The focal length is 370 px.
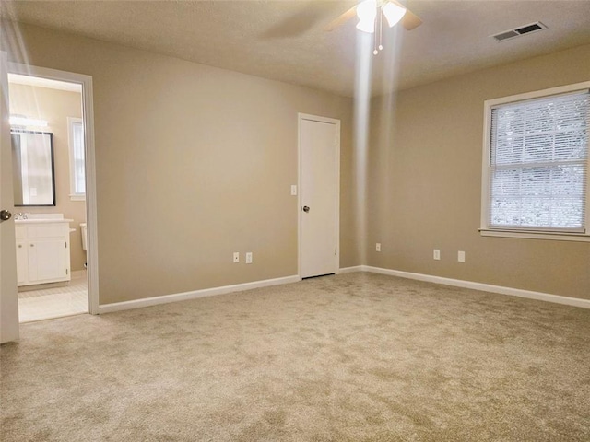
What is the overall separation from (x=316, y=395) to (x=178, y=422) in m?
0.69

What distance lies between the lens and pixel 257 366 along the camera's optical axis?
2285 mm

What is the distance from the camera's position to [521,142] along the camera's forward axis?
387 centimetres

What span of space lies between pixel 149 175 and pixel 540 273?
404 cm

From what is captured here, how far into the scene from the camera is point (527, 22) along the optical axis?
2959 mm

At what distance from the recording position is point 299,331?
2900mm

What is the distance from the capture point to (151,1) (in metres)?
2.65

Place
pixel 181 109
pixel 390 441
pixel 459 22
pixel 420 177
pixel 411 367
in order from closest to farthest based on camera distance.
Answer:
pixel 390 441, pixel 411 367, pixel 459 22, pixel 181 109, pixel 420 177

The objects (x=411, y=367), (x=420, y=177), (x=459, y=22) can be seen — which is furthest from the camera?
(x=420, y=177)

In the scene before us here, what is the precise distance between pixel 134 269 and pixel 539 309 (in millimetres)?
3825

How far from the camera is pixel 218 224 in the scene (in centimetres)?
408

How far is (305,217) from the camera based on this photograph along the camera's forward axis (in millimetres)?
4871

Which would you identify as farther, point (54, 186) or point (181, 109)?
point (54, 186)

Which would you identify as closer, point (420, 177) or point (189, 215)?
point (189, 215)

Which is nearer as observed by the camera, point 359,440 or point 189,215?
point 359,440

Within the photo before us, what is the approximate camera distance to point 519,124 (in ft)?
12.8

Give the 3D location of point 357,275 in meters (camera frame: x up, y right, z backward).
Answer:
(-0.76, 0.86, -5.10)

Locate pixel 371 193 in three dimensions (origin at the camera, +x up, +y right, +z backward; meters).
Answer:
(0.40, 1.11, -5.39)

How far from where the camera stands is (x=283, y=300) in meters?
3.81

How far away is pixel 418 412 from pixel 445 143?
140 inches

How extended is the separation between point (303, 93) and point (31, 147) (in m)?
3.68

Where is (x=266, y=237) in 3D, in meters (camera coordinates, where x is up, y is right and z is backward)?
(-0.20, -0.34, -4.48)

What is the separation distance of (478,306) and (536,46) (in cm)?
249
